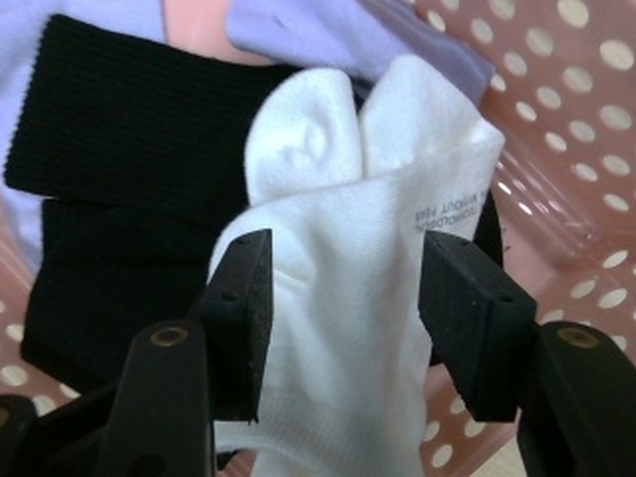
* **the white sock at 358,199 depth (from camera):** 11 centimeters
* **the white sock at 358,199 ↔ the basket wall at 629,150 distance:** 9 centimeters
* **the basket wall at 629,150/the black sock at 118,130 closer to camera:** The basket wall
